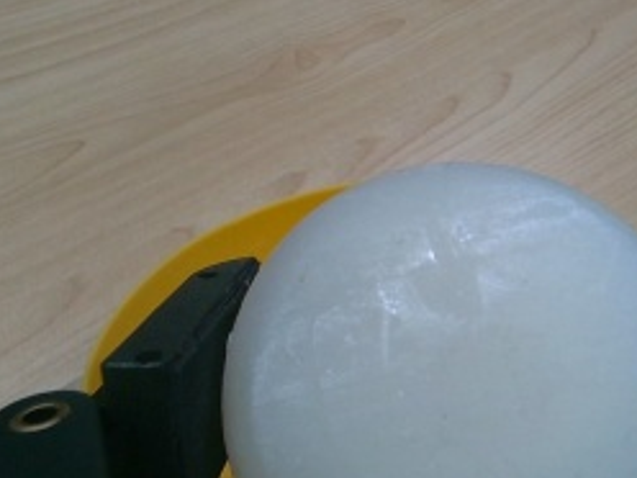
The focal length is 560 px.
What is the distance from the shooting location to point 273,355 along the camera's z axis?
71 mm

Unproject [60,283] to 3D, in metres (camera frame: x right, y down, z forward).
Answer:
(-0.091, 0.016, 0.213)

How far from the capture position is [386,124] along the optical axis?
0.251 meters

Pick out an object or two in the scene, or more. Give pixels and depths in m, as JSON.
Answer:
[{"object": "white ball", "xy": [468, 366], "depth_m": 0.064}]

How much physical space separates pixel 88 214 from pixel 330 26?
0.147 metres

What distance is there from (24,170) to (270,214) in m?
0.133

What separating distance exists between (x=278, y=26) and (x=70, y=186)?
0.126 meters

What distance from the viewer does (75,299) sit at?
210mm

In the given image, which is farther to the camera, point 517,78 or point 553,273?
point 517,78

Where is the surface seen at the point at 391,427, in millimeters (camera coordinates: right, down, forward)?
(9, 22, 63)

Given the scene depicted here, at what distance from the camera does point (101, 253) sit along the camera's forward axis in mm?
219

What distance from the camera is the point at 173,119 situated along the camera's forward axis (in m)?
0.254

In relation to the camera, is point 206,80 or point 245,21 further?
point 245,21

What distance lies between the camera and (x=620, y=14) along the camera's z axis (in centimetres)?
29.2

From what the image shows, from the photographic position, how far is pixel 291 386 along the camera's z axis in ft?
0.224

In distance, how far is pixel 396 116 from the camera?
25.3 centimetres

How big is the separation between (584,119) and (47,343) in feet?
0.789

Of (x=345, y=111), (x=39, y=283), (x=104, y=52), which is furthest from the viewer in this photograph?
(x=104, y=52)
